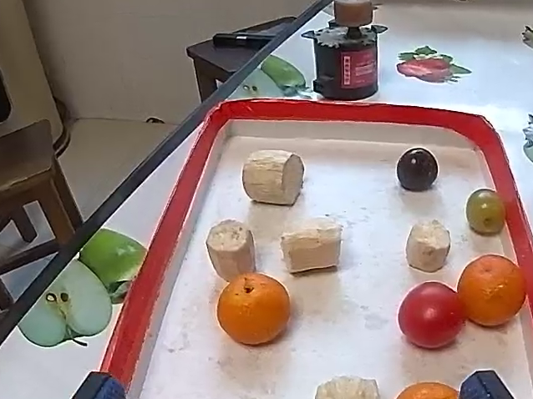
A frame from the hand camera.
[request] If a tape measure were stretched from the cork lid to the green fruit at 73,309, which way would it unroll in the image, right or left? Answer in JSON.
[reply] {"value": "left"}
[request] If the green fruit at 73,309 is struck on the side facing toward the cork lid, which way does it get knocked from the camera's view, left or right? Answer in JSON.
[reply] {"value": "left"}
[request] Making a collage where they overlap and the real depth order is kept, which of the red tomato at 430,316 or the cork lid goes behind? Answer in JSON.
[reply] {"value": "the cork lid"}
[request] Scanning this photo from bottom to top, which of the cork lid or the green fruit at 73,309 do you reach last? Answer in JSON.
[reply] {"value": "the cork lid"}
